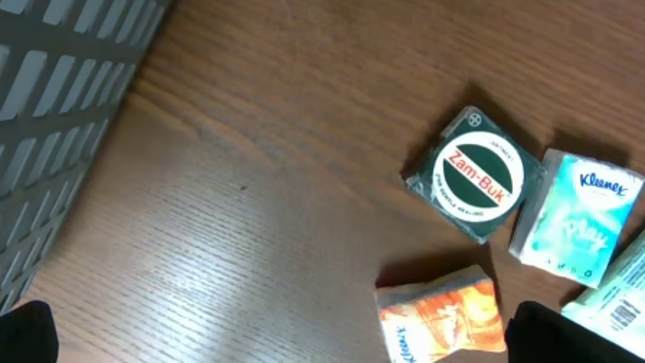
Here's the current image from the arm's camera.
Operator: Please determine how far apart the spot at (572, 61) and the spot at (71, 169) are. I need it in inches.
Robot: Close to 12.6 in.
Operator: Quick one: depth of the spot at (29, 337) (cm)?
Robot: Somewhere near 8.5 cm.
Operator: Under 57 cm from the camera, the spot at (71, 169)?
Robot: Yes.
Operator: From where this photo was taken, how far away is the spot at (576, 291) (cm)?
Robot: About 34.1 cm.
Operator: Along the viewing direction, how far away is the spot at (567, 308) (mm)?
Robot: Roughly 337 mm from the viewpoint.
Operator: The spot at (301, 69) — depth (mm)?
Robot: Maybe 311 mm.
